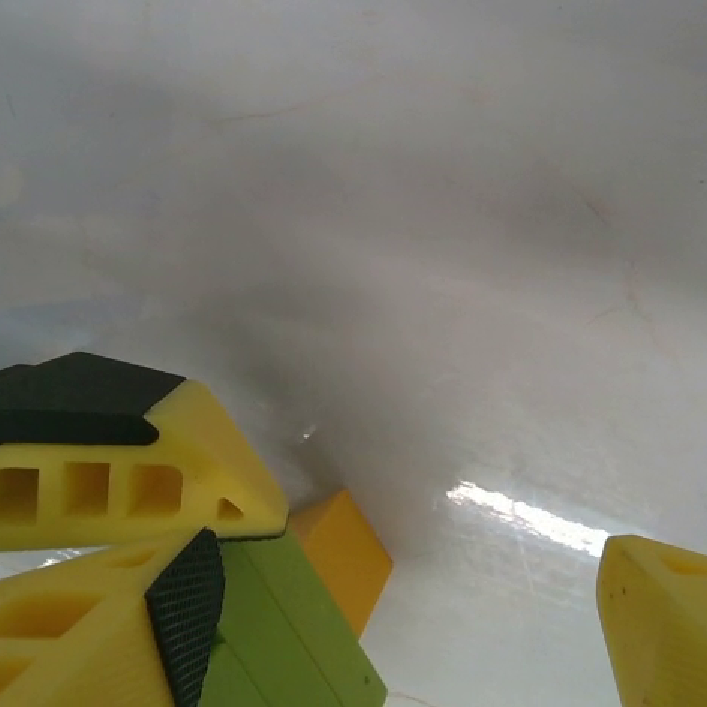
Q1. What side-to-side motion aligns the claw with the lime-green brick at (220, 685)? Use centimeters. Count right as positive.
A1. -4

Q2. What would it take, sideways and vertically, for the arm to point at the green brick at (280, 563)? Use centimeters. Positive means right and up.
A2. (-3, -3)

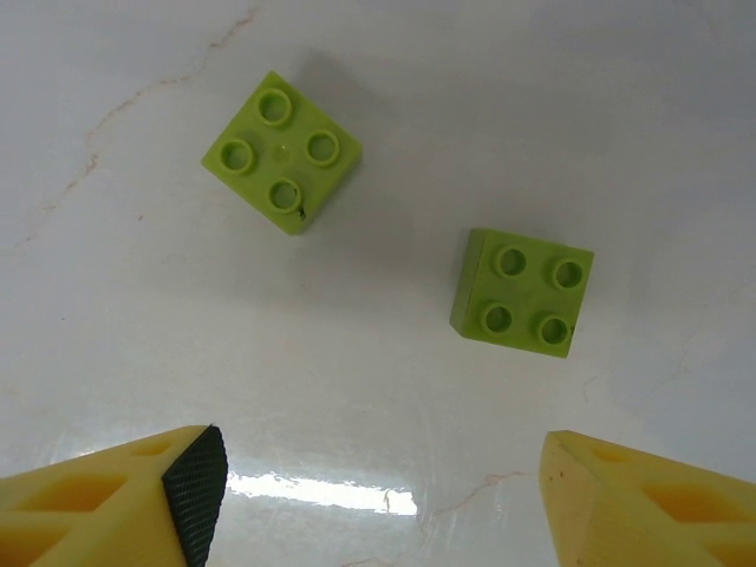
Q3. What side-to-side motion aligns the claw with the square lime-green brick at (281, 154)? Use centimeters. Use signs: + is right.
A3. -3

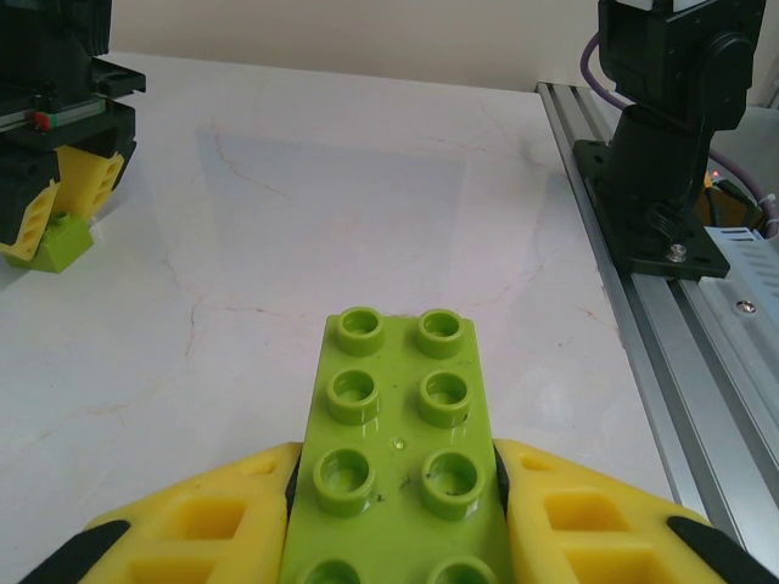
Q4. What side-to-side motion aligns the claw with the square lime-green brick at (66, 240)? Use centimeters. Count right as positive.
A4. -19

